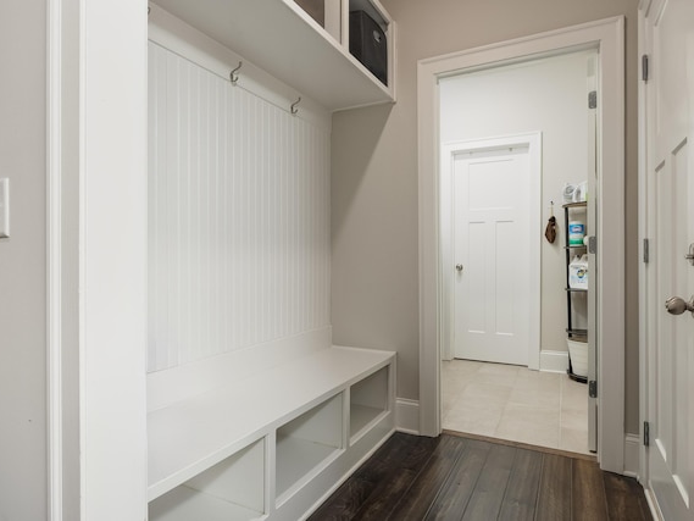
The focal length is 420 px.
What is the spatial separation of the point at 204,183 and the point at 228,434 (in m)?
0.99

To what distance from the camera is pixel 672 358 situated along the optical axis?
1.39 m

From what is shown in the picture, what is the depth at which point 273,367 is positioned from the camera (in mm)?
2122

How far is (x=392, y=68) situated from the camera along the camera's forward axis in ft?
7.79

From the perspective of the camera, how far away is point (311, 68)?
2.02 metres

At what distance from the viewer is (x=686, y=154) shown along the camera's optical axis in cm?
121

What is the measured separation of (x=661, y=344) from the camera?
1.54m

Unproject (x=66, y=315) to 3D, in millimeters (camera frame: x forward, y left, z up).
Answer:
(730, 482, -94)

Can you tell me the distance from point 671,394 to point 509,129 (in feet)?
9.53

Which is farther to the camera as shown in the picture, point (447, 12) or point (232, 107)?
point (447, 12)

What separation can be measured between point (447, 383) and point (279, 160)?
217 centimetres

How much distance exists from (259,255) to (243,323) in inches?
13.4

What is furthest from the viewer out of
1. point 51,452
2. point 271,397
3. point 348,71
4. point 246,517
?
point 348,71

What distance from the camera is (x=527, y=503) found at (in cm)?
168

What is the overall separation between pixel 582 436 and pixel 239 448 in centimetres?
194

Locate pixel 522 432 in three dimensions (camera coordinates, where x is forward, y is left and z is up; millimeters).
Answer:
(2356, -990, -968)

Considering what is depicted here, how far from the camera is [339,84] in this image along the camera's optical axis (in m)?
2.19

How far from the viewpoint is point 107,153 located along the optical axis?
0.75m

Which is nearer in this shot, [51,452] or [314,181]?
[51,452]

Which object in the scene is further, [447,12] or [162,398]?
[447,12]

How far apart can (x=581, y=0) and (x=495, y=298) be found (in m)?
2.53

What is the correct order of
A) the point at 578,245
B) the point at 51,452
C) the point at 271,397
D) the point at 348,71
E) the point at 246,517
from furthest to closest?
1. the point at 578,245
2. the point at 348,71
3. the point at 271,397
4. the point at 246,517
5. the point at 51,452

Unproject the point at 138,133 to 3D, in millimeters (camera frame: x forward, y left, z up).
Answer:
(814, 401, 244)
